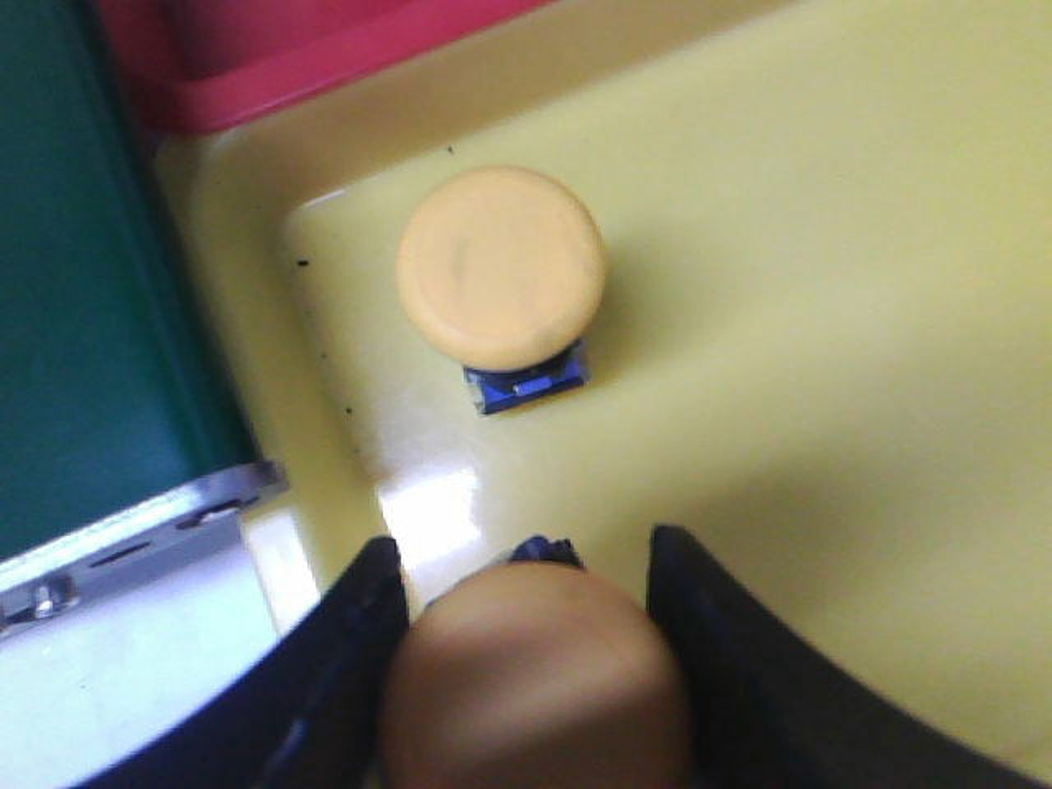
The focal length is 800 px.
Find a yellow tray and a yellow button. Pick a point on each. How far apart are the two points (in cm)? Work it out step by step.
Yellow tray: at (812, 181), depth ≈ 22.1 cm
Yellow button: at (502, 272), depth ≈ 13.8 cm
Gap across the image ≈ 8.9 cm
Depth gap = 22.1 - 13.8 = 8.3 cm
Distance = sqrt(gap across the image^2 + depth gap^2) = sqrt(8.9^2 + 8.3^2) = 12.2 cm
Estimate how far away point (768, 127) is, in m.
0.22
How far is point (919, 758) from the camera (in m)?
0.06
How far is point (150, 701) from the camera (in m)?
0.20
